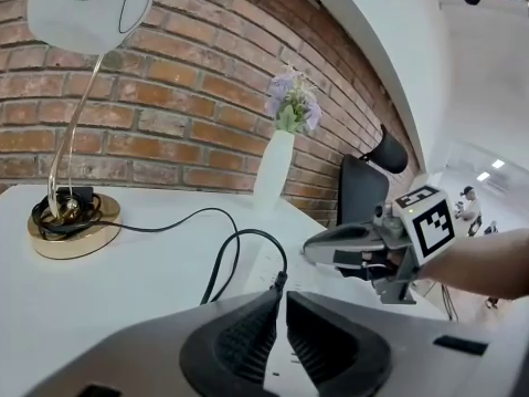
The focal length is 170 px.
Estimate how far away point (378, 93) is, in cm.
72.9
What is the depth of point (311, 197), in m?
0.766
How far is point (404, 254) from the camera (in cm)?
16.3
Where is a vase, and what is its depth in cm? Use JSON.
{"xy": [276, 160], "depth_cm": 38.9}
